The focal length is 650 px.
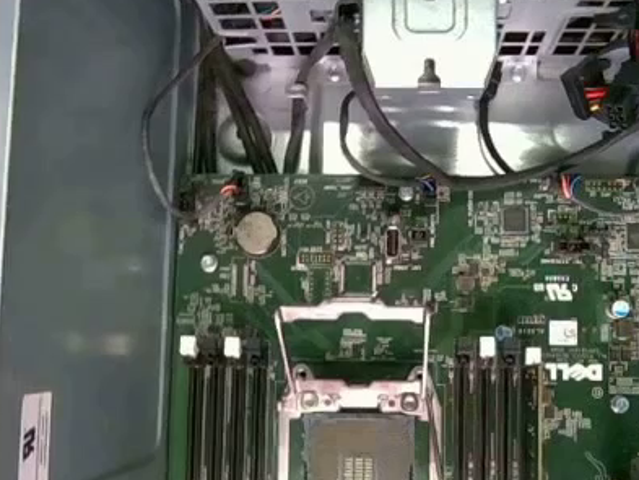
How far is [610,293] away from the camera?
29.0 centimetres

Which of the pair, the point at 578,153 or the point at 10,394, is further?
the point at 578,153

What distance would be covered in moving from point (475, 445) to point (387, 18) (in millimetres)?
184

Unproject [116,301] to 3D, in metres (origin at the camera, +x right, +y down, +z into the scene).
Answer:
(-0.079, 0.024, 0.257)

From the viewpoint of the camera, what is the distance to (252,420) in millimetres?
299

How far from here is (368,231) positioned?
1.017ft

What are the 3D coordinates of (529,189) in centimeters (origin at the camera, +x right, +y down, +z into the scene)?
(10.0, -2.4, 30.4)

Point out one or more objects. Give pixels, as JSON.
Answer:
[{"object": "cpu cover", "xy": [353, 313]}]

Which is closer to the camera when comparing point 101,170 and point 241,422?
point 101,170

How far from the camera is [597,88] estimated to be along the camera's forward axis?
0.883 feet

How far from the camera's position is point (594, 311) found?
29.0 centimetres

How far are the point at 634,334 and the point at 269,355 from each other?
0.172 meters

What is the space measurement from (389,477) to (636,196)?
0.176 meters

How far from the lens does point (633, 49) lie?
233 millimetres

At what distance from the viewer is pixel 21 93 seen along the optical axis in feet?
0.621

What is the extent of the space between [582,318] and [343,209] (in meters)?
0.124

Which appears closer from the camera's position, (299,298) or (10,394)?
(10,394)

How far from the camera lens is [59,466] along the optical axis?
213 millimetres
